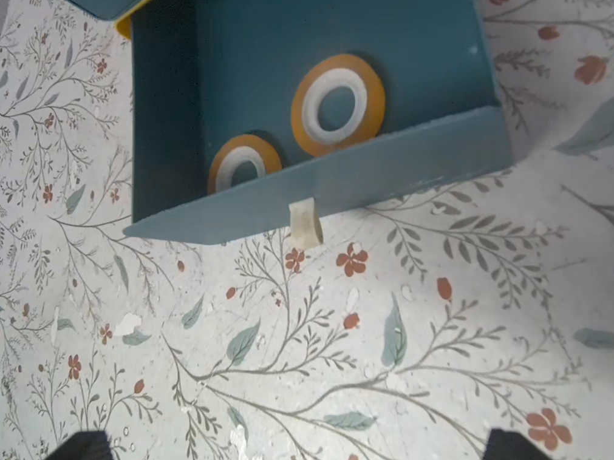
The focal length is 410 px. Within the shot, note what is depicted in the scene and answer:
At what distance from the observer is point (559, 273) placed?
170 millimetres

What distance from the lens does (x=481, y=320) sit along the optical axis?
0.18m

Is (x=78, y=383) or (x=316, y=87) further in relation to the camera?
(x=78, y=383)

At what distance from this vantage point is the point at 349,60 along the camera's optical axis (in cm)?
22.4

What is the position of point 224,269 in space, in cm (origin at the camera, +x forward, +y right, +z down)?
(26.4, -5.4, 2.4)

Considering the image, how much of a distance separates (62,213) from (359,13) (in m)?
0.31

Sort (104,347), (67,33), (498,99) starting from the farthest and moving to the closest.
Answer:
(67,33) → (104,347) → (498,99)

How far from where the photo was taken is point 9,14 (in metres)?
0.52

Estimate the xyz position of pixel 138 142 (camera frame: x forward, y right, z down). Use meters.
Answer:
(0.231, -0.097, -0.047)

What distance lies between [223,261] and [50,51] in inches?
13.94

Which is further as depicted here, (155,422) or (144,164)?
(155,422)

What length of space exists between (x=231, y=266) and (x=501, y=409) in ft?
0.54

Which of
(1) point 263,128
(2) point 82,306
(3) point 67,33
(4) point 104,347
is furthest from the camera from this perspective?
(3) point 67,33

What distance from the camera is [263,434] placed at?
23.1 centimetres

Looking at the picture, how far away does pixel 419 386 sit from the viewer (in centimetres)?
19.2

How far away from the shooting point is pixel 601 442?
0.16 m

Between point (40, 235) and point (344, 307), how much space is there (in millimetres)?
330

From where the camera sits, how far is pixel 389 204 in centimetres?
21.3

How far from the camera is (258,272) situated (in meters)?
0.25

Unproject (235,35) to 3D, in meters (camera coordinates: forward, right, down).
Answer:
(0.285, -0.050, -0.128)

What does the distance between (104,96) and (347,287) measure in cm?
29.5

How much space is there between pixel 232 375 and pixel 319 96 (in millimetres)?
164

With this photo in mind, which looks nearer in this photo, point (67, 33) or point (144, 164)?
point (144, 164)
